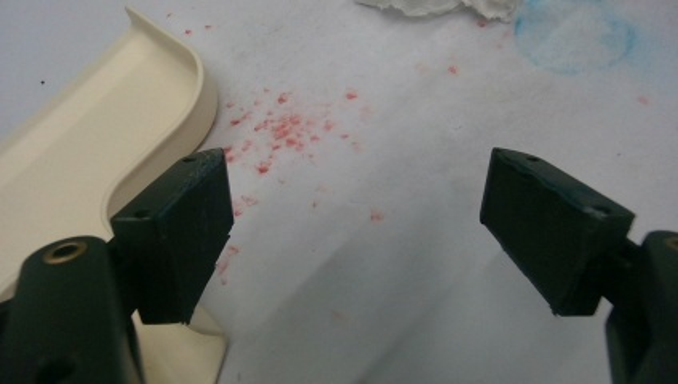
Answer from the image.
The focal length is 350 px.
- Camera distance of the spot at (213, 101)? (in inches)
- About 6 inches.
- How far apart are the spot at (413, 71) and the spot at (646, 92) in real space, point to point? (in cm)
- 9 centimetres
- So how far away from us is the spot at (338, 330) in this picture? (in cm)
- It's about 12 centimetres away.
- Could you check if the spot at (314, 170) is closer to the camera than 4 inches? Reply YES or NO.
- NO
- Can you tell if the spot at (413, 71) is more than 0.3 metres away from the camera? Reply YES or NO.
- NO
